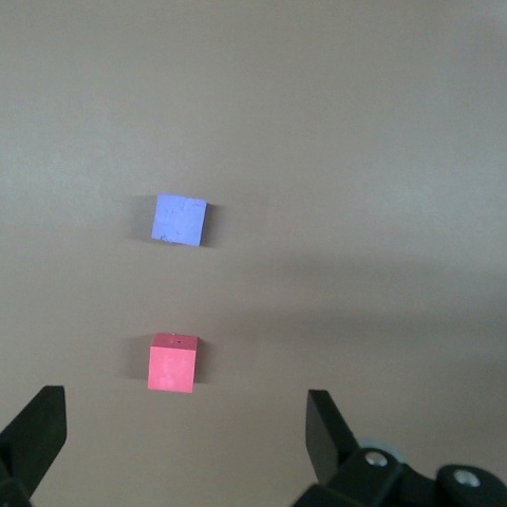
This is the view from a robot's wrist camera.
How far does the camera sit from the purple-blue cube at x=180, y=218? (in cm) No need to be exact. 52 centimeters
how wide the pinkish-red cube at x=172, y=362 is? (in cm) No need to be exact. 6 centimeters
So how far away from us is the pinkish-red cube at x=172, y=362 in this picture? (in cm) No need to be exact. 54 centimeters
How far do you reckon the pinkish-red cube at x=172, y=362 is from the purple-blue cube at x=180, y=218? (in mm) 189 millimeters
